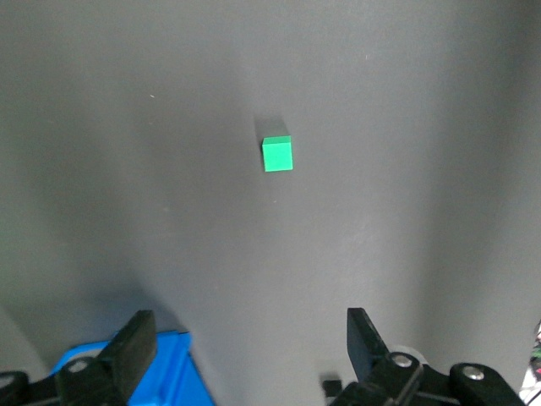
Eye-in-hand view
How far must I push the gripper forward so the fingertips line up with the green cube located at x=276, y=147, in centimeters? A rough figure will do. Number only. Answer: 25
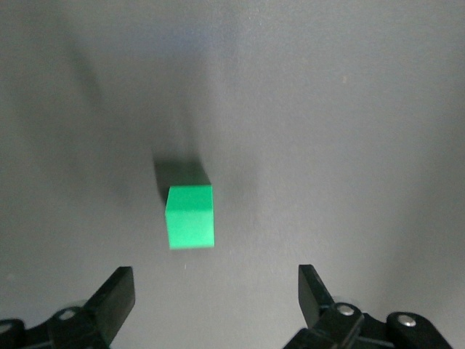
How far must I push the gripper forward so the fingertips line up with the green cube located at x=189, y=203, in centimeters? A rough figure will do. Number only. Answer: 5
